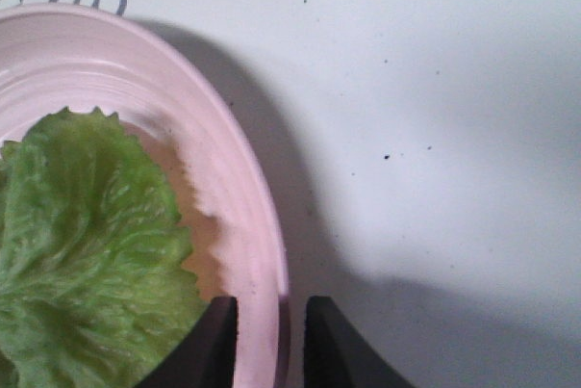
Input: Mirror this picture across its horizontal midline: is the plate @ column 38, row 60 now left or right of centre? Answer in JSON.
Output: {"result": "left"}
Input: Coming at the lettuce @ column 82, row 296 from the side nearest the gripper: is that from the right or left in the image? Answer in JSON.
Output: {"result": "right"}
